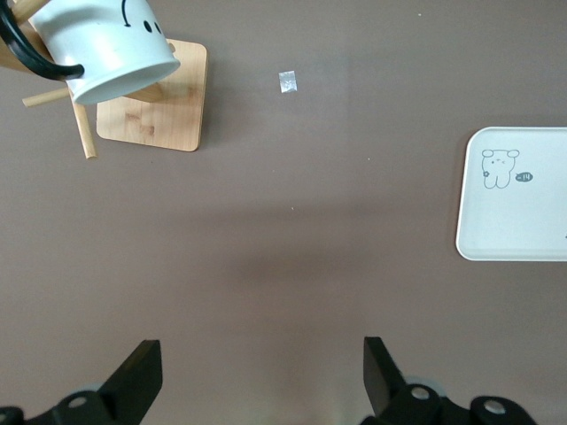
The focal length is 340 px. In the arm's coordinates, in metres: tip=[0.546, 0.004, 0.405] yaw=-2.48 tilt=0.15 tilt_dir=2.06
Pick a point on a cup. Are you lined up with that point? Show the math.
Cup: pixel (109, 49)
Where the gripper would land: (286, 194)
Gap right in the picture ≈ -0.122 m
Gap up in the picture ≈ 0.162 m
Picture right, in the arm's axes = (cos(yaw), sin(yaw)) = (cos(-2.48), sin(-2.48)) = (-0.789, -0.614)
Picture up, in the arm's axes = (-sin(yaw), cos(yaw)) = (0.614, -0.789)
Move = gap right × picture right + gap up × picture up = -0.122 × (-0.789, -0.614) + 0.162 × (0.614, -0.789) = (0.196, -0.053) m
Goal = tip + move = (0.546, 0.004) + (0.196, -0.053) = (0.742, -0.049) m
Distance to move = √(0.196² + (-0.053)²) = 0.203 m
Lined up (within 0.02 m)? 0.203 ≥ 0.02, so no
